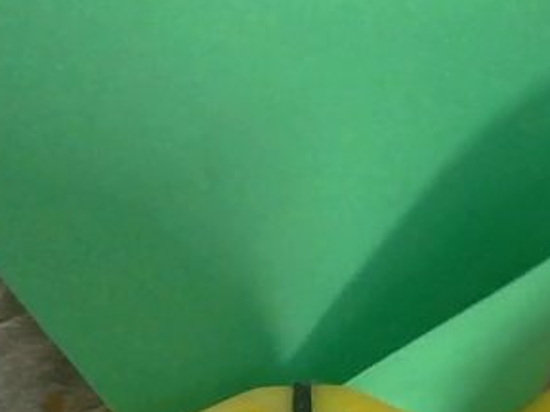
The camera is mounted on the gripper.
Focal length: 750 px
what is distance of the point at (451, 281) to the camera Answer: 11.0 cm.
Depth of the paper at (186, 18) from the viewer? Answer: 7.9 cm.
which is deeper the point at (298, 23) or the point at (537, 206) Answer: The point at (537, 206).
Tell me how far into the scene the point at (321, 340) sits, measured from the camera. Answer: 9.9 cm.
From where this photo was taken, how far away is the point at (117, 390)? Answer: 8.7 cm.
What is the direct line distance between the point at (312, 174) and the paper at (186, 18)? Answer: 2.5 cm.
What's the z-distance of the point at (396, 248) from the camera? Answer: 10.3 cm.
